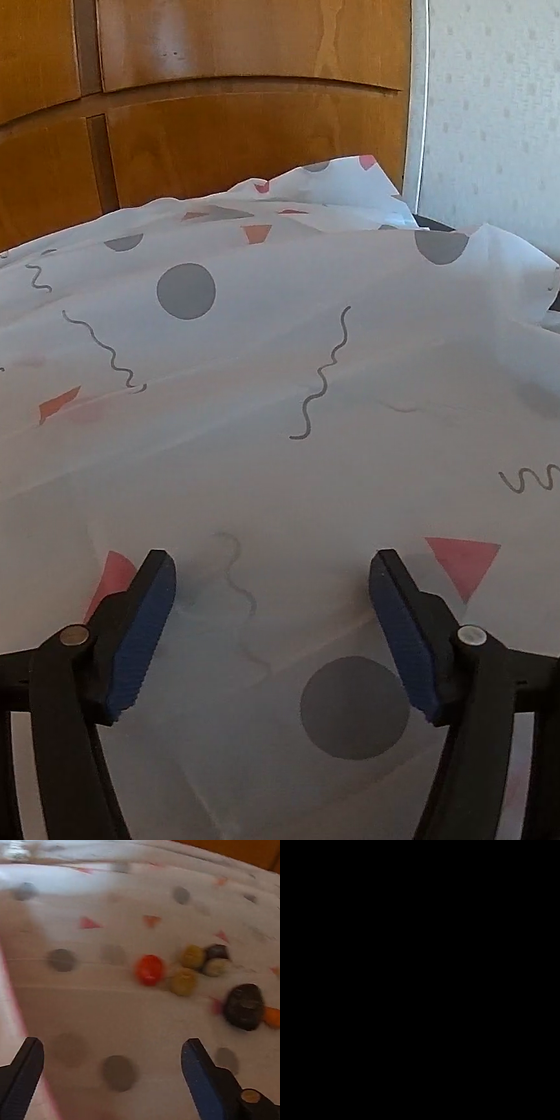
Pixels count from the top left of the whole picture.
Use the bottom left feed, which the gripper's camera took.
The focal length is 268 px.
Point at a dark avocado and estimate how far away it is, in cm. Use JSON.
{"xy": [244, 1007], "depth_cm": 24.0}
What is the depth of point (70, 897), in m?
0.32
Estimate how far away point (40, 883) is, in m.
0.32
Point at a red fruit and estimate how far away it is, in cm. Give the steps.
Location: (149, 970)
Opposite edges: (149, 954), (149, 986)
Apparent size = 986 - 954 = 32 px
Real size ≈ 3.0 cm
Depth = focal length · real size / apparent size = 268 · 3.0 / 32 = 25.1 cm
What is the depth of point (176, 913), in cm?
35.0
